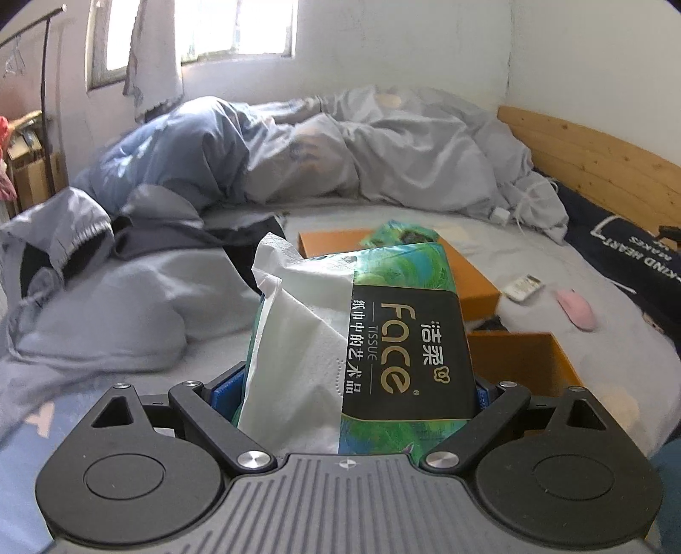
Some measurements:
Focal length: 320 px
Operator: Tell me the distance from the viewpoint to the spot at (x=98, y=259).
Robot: 36.4cm
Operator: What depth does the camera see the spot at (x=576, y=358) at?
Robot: 42.1cm
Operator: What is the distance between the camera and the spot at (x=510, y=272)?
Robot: 63.5cm
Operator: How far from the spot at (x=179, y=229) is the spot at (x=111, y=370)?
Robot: 26.2cm
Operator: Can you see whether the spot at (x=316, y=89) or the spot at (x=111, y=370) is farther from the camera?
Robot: the spot at (x=316, y=89)
